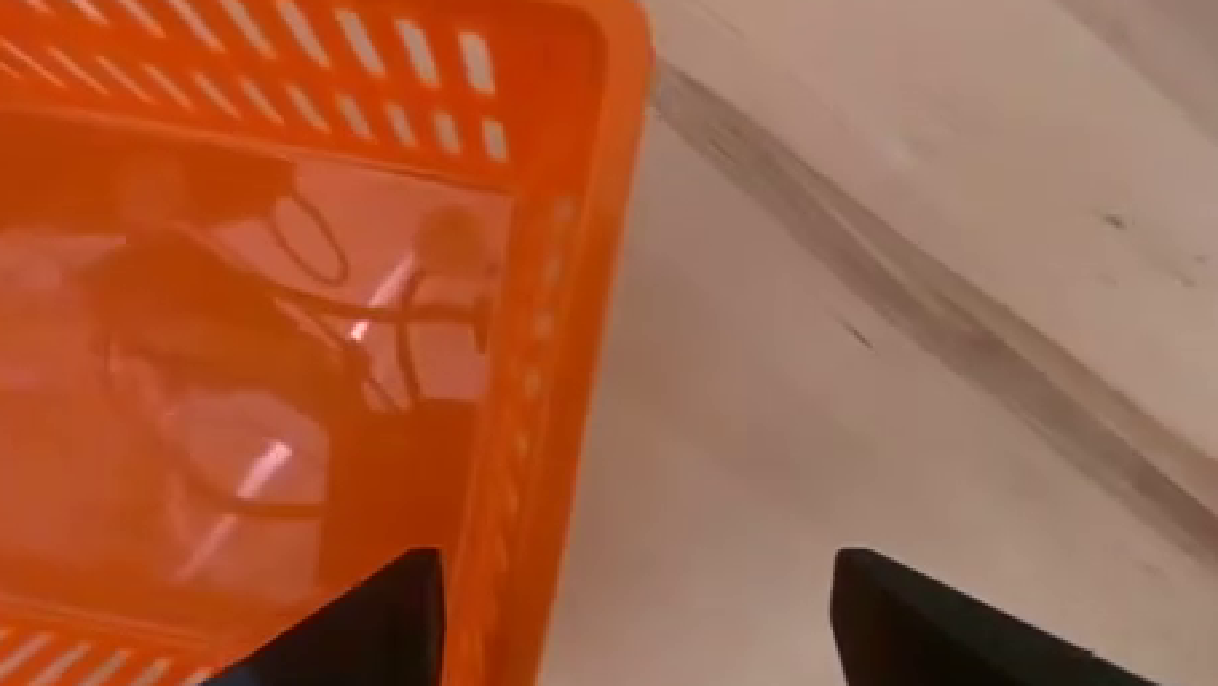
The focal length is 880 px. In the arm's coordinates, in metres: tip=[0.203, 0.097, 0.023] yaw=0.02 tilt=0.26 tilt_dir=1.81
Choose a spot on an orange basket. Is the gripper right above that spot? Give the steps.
Orange basket: at (341, 113)
Spot straight below the gripper: (648, 518)
Error right in the picture ≈ -0.044 m
Error up in the picture ≈ 0.062 m
Picture right, in the arm's axes = (cos(yaw), sin(yaw)) = (cos(0.02), sin(0.02)) = (1.000, 0.020)
Picture up, in the arm's axes = (-sin(yaw), cos(yaw)) = (-0.020, 1.000)
Move = error right × picture right + error up × picture up = -0.044 × (1.000, 0.020) + 0.062 × (-0.020, 1.000) = (-0.045, 0.061) m
Goal = tip + move = (0.203, 0.097) + (-0.045, 0.061) = (0.158, 0.158) m
Distance to move = √((-0.045)² + 0.061²) = 0.076 m
Lined up (within 0.02 m)? 0.076 ≥ 0.02, so no
